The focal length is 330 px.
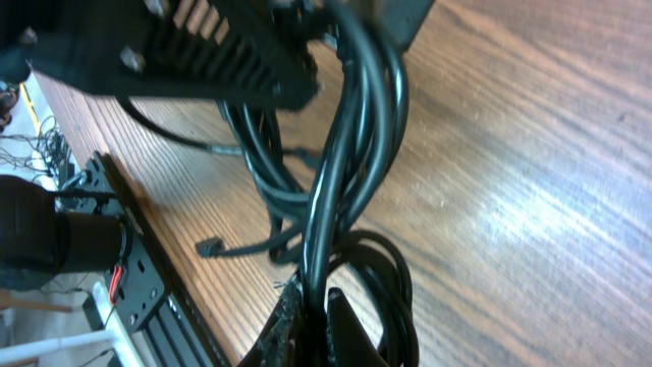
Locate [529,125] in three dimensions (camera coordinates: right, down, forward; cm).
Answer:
(14.3, -3.9, 22.7)

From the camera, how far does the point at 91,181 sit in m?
0.422

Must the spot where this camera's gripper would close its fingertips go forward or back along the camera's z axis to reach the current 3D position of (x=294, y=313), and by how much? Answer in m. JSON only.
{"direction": "back", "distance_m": 0.022}

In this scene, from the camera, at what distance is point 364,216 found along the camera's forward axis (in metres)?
0.271

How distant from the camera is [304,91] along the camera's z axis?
129mm

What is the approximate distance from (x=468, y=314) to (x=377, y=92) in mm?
197

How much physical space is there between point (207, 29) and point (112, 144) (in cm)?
44.0

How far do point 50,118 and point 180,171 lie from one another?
2665mm

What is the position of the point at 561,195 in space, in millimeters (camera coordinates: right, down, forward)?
(154, 9, 211)

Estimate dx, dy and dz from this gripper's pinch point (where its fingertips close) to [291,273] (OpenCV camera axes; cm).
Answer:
(-2.8, 4.6, 19.6)

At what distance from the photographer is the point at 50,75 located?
0.319 feet

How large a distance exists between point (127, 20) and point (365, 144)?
0.247 ft

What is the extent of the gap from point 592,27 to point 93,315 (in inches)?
82.46

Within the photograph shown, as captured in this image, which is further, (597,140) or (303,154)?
(303,154)

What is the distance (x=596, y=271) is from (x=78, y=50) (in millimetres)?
271

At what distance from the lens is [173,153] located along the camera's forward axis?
1.307 feet

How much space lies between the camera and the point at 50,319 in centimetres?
180.9

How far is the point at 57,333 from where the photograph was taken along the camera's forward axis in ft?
5.755

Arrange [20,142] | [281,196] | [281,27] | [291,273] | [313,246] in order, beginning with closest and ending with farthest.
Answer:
[313,246] < [281,27] < [281,196] < [291,273] < [20,142]

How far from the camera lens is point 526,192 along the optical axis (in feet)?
0.724

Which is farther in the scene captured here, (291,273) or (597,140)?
(291,273)

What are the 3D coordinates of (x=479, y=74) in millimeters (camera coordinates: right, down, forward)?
(118, -81, 249)

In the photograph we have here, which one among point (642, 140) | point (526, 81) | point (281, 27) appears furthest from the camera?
point (526, 81)

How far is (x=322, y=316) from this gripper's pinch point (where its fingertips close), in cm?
1.2

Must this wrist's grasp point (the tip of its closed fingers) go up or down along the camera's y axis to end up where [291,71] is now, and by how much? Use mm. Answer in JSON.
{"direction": "up", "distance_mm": 75}

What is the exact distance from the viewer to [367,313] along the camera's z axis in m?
0.255

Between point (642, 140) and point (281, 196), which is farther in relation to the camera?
point (642, 140)
